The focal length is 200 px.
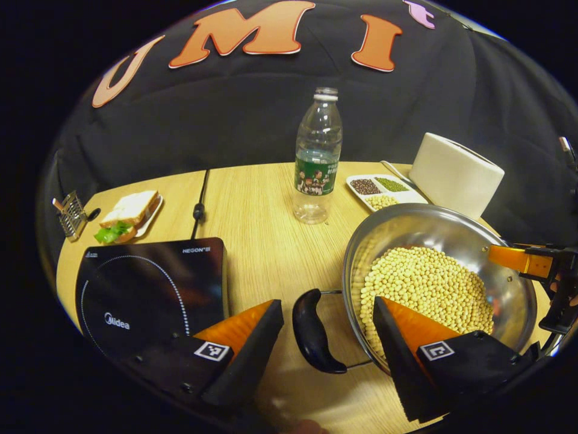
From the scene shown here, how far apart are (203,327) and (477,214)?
0.52 metres

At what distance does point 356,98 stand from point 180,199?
472 mm

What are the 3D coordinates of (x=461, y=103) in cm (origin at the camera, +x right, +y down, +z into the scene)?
(47.7, -39.5, 28.8)

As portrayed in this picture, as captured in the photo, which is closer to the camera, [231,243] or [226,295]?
[226,295]

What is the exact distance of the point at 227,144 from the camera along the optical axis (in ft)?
1.47

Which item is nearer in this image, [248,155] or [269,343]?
[269,343]

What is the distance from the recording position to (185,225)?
0.30m

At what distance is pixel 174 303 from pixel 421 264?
0.32 m

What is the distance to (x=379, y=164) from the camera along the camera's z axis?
0.53 meters

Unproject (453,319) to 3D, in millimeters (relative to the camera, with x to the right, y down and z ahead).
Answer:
(207, 157, 146)

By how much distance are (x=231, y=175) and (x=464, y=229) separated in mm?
489

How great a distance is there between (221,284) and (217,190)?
0.896 feet

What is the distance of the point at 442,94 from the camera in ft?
0.95

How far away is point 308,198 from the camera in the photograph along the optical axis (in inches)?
10.86

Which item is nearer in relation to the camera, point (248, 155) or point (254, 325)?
point (254, 325)

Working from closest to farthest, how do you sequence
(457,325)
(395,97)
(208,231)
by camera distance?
(457,325) → (208,231) → (395,97)

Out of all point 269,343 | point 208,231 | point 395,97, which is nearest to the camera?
point 269,343

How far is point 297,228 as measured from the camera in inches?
11.99

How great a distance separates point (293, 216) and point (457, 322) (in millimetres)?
320

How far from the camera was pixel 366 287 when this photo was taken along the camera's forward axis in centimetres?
21.0

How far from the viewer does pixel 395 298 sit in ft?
0.64

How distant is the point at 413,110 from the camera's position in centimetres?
37.4

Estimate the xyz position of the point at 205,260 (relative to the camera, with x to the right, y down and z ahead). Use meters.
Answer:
(-0.091, 0.051, 0.188)
